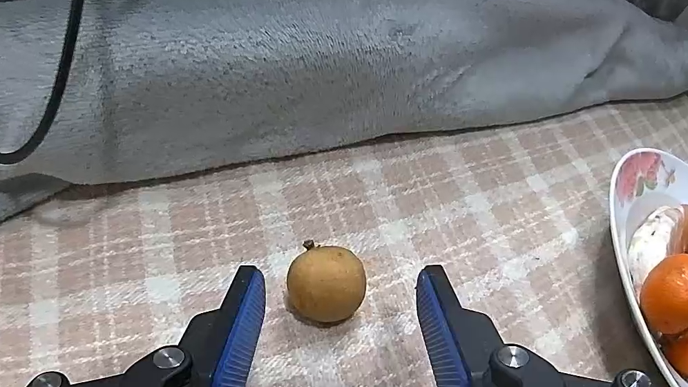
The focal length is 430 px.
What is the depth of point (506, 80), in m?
0.227
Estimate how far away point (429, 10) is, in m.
0.184
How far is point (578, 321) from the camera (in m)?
0.169
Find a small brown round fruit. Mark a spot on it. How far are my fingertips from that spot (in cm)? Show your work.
Where the fingertips would meet: pixel (339, 278), depth: about 13.1 cm
Small brown round fruit: pixel (324, 276), depth: about 13.2 cm
Ahead = object depth - fingertip depth = 13.2 - 13.1 = 0.1 cm
Right of the fingertips: about -0.5 cm
Down from the fingertips: about 0.0 cm
Total distance = sqrt(ahead^2 + right^2 + down^2) = sqrt(0.1^2 + (-0.5)^2 + 0.0^2) = 0.5 cm
